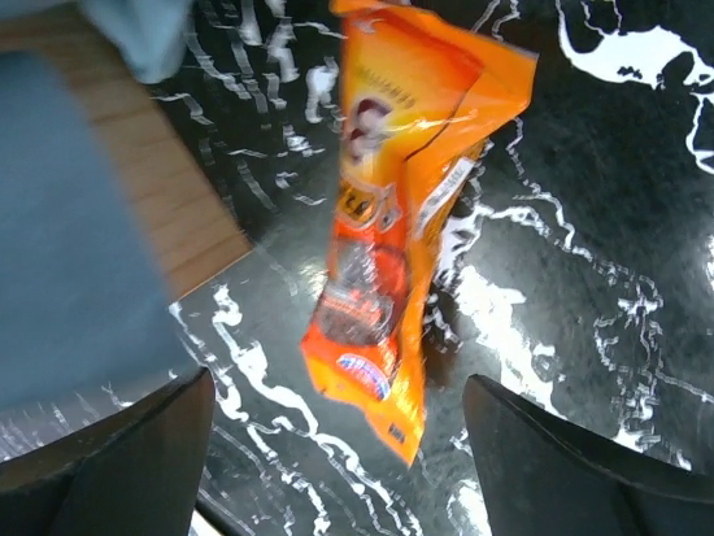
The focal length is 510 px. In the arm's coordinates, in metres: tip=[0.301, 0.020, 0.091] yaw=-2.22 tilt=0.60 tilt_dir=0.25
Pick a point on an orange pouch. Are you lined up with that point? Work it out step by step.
Orange pouch: at (430, 87)
Going straight down, the gripper lands at: (383, 325)
Error right in the picture ≈ 0.012 m
Error up in the picture ≈ 0.077 m
Picture right, in the arm's axes = (cos(yaw), sin(yaw)) = (cos(-2.22), sin(-2.22)) = (-0.605, -0.797)
Picture up, in the arm's axes = (-sin(yaw), cos(yaw)) = (0.797, -0.605)
Move = error right * picture right + error up * picture up = 0.012 * (-0.605, -0.797) + 0.077 * (0.797, -0.605) = (0.054, -0.056) m
Goal = tip + move = (0.301, 0.020) + (0.054, -0.056) = (0.355, -0.036) m
Length of the move = sqrt(0.054^2 + (-0.056)^2) = 0.078 m
Lined up (within 0.02 m)? 0.078 >= 0.02, so no
